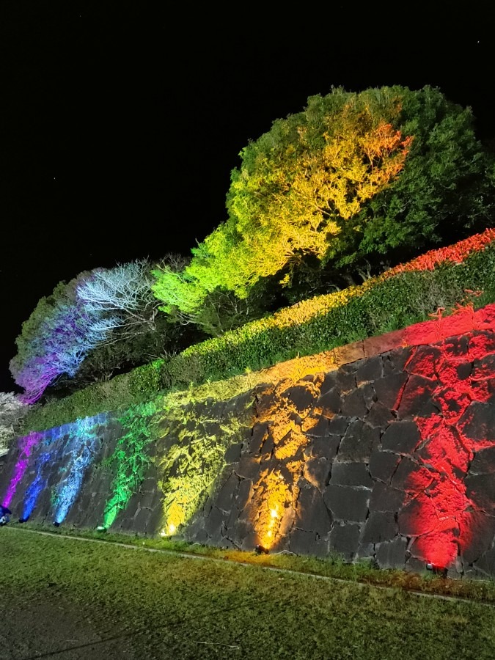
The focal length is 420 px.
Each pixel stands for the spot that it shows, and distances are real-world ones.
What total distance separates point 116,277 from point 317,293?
824 cm

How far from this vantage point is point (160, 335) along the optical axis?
18.7 m

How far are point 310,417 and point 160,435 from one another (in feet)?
16.5

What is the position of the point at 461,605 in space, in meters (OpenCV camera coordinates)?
(1.96, 2.53, 3.84)

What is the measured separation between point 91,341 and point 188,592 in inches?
605

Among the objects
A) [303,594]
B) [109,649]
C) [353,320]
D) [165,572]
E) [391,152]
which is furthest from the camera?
[391,152]

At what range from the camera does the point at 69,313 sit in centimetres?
1948

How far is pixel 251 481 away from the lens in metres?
7.64

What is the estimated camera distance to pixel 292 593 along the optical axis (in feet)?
15.6

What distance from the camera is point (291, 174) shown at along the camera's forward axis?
1091 centimetres

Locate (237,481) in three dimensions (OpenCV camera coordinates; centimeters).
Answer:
(-19, 287, 793)

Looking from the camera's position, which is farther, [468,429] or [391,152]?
[391,152]

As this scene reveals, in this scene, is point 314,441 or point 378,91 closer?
point 314,441

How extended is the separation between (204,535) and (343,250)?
800 cm

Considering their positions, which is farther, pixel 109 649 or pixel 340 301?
pixel 340 301

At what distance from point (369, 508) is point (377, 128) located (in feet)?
27.8

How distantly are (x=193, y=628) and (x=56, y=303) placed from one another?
19014mm

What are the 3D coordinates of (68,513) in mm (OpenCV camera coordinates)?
(-5509, 5656, 12898)

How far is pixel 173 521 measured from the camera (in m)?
8.78

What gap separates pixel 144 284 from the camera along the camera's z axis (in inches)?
659

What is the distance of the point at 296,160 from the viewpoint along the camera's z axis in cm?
1083

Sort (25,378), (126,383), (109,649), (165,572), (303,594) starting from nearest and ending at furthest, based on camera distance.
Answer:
(109,649) < (303,594) < (165,572) < (126,383) < (25,378)

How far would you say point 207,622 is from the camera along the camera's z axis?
4.23 m
